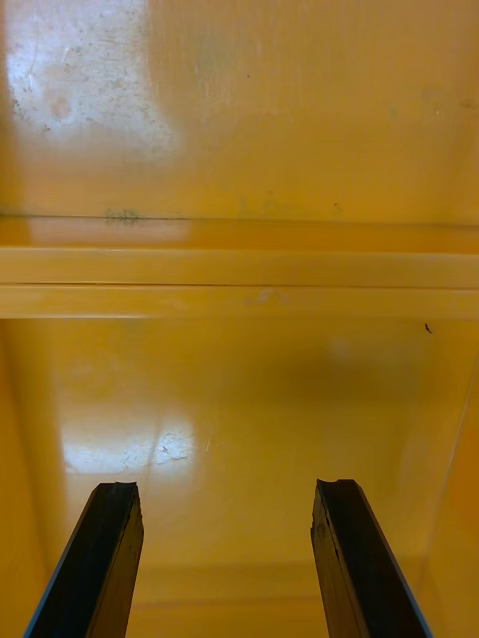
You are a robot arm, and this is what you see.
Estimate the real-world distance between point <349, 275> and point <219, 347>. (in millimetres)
about 105 millimetres
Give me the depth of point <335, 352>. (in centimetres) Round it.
about 25 centimetres
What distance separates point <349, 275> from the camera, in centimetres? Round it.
about 16 centimetres
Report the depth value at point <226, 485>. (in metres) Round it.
about 0.28 metres
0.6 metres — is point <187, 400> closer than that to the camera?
yes
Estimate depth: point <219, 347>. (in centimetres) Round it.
about 24 centimetres
